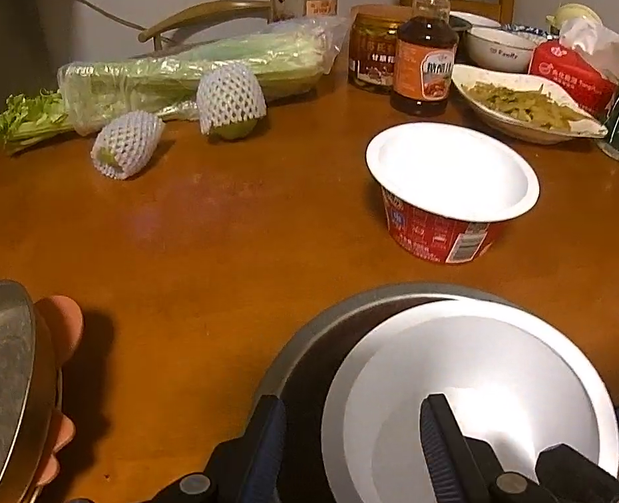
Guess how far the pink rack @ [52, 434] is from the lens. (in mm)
Roughly 138 mm from the viewpoint.
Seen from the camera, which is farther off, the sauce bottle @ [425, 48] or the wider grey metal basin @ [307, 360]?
The sauce bottle lies farther out.
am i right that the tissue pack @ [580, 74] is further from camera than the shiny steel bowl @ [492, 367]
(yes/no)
Yes.
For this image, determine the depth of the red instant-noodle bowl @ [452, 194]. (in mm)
Close to 277 mm.
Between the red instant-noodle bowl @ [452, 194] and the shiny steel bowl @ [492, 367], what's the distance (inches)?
They're about 6.2 in apart.
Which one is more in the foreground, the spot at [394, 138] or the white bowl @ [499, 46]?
Closer: the spot at [394, 138]
